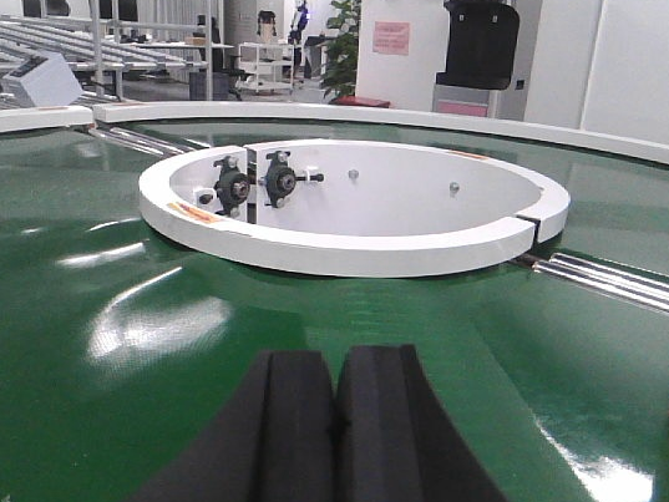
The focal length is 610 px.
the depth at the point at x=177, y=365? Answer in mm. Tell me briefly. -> The point at x=177, y=365 is at a depth of 450 mm.
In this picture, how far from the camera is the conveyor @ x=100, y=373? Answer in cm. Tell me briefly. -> The conveyor @ x=100, y=373 lies at roughly 43.5 cm from the camera.
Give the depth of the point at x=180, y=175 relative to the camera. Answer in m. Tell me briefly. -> The point at x=180, y=175 has a depth from the camera of 0.879 m.
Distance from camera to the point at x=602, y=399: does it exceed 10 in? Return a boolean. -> true
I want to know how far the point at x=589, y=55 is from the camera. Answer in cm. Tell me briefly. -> In camera coordinates, the point at x=589, y=55 has a depth of 321.6 cm.
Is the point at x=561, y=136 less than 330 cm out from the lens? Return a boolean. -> true
